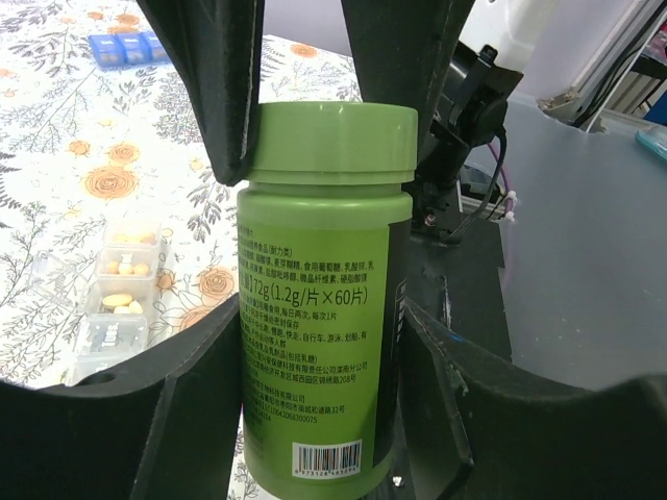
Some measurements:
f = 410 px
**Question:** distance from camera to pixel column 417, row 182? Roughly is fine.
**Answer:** about 17in

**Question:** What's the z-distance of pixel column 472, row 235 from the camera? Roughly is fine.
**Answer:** about 16in

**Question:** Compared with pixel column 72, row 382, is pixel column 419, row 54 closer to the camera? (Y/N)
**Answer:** Y

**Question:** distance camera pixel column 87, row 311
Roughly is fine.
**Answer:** about 11in

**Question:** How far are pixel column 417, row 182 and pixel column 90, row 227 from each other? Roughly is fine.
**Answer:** about 12in

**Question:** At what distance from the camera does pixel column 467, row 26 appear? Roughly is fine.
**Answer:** about 13in

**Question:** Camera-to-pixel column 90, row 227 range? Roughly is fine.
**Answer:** about 13in

